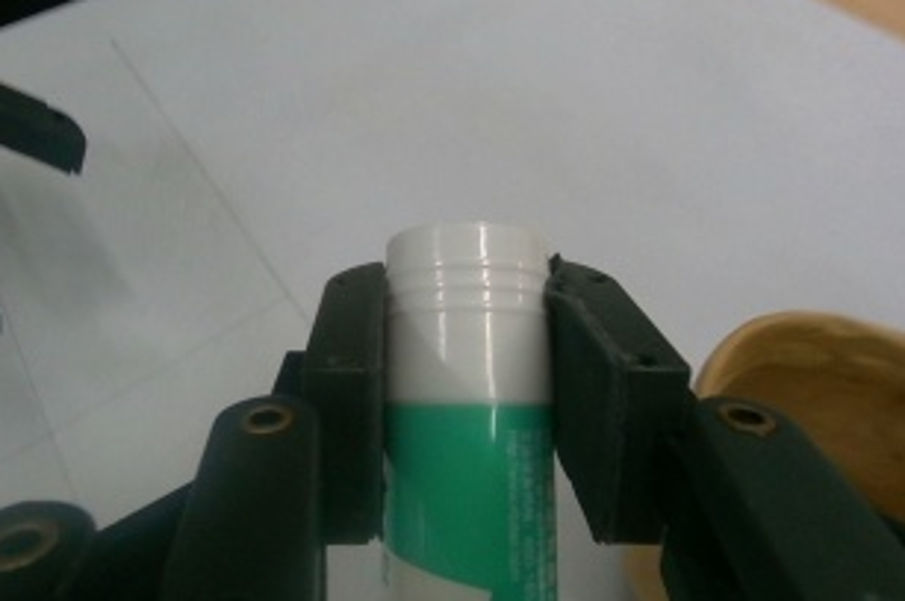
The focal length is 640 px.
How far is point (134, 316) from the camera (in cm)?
23.7
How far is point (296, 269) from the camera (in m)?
0.244
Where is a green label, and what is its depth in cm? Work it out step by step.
Location: (467, 508)
Edges: (471, 405), (471, 584)
Size in pixels = 584 - 405 = 179 px
Actual size ≈ 2.2 cm
Distance = focal length × actual size / size in pixels = 640 × 2.2 / 179 = 7.9 cm
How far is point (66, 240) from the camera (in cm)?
25.9
